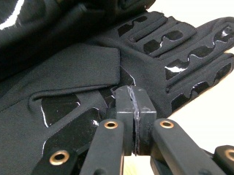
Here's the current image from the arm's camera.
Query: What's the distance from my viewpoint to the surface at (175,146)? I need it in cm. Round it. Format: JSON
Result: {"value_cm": 6}
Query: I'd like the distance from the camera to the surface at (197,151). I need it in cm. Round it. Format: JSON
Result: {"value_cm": 5}
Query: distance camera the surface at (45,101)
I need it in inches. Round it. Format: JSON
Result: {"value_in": 5}
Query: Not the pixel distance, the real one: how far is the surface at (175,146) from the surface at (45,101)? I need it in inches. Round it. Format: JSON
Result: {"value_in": 4}
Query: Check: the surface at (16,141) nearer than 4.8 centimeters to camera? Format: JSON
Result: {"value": false}
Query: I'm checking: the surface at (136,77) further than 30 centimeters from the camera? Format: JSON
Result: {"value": false}
